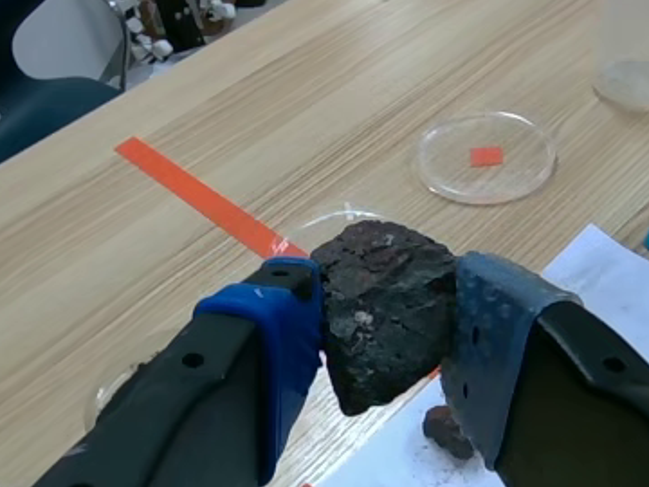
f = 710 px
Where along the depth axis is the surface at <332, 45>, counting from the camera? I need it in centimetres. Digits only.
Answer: 61.0
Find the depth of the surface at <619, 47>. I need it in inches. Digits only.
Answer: 18.6
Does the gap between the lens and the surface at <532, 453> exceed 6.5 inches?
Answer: Nope
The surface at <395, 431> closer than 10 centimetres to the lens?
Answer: Nope
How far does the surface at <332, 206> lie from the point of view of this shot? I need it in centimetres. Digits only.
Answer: 46.2
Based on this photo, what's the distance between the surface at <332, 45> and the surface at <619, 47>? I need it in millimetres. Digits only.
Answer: 234
